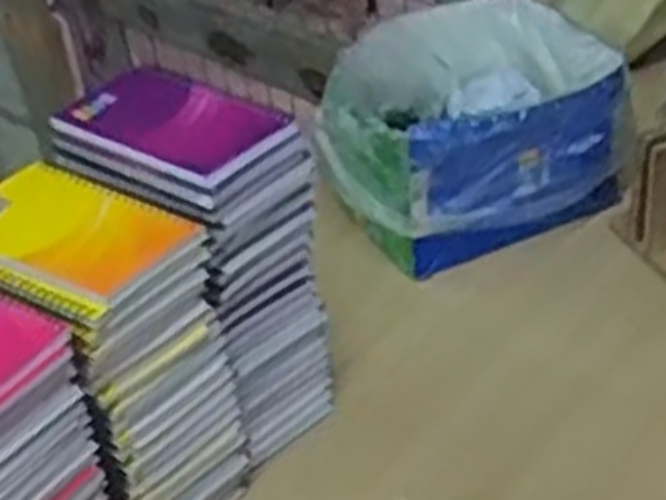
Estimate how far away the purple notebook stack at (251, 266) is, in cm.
76.0
